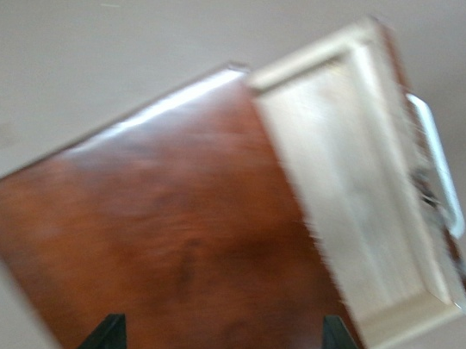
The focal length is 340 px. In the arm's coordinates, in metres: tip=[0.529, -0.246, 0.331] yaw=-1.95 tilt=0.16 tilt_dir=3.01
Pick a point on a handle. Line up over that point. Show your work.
Handle: at (454, 216)
Spot straight below the gripper: (227, 234)
Gap right in the picture ≈ 0.222 m
Gap up in the picture ≈ -0.002 m
Picture right, in the arm's axes = (cos(yaw), sin(yaw)) = (cos(-1.95), sin(-1.95)) = (-0.370, -0.929)
Picture up, in the arm's axes = (-sin(yaw), cos(yaw)) = (0.929, -0.370)
Move = gap right * picture right + gap up * picture up = 0.222 * (-0.370, -0.929) + (-0.002) * (0.929, -0.370) = (-0.084, -0.205) m
New position = tip + move = (0.529, -0.246) + (-0.084, -0.205) = (0.445, -0.451) m
Distance to move = sqrt((-0.084)^2 + (-0.205)^2) = 0.222 m
Lined up to begin with (within 0.02 m)? 0.222 >= 0.02, so no
